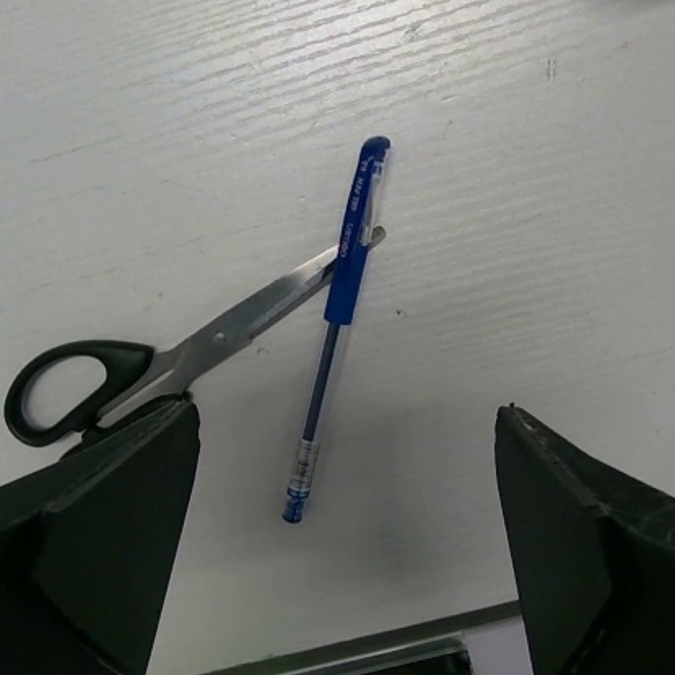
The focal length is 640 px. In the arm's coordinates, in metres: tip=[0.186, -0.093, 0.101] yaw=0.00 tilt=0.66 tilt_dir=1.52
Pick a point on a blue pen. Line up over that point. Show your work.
Blue pen: pixel (335, 317)
Going straight down, the gripper lands at: (344, 338)
Gap right in the picture ~ -0.003 m
Gap up in the picture ~ 0.009 m
Picture right, in the arm's axes = (cos(yaw), sin(yaw)) = (cos(0.00), sin(0.00)) = (1.000, 0.000)
Picture up, in the arm's axes = (-sin(yaw), cos(yaw)) = (0.000, 1.000)
Move = gap right * picture right + gap up * picture up = -0.003 * (1.000, 0.000) + 0.009 * (0.000, 1.000) = (-0.003, 0.009) m
Target = tip + move = (0.186, -0.093) + (-0.003, 0.009) = (0.183, -0.084) m
Distance to move = sqrt((-0.003)**2 + 0.009**2) = 0.009 m
Lined up before moving (within 0.02 m)? 0.009 < 0.02, so yes
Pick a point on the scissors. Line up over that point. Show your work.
Scissors: pixel (160, 371)
Going straight down, the gripper lands at: (344, 338)
Gap right in the picture ~ -0.069 m
Gap up in the picture ~ -0.012 m
Picture right, in the arm's axes = (cos(yaw), sin(yaw)) = (cos(0.00), sin(0.00)) = (1.000, 0.000)
Picture up, in the arm's axes = (-sin(yaw), cos(yaw)) = (0.000, 1.000)
Move = gap right * picture right + gap up * picture up = -0.069 * (1.000, 0.000) + (-0.012) * (0.000, 1.000) = (-0.069, -0.012) m
Target = tip + move = (0.186, -0.093) + (-0.069, -0.012) = (0.117, -0.105) m
Distance to move = sqrt((-0.069)**2 + (-0.012)**2) = 0.070 m
Lined up before moving (within 0.02 m)? 0.070 >= 0.02, so no
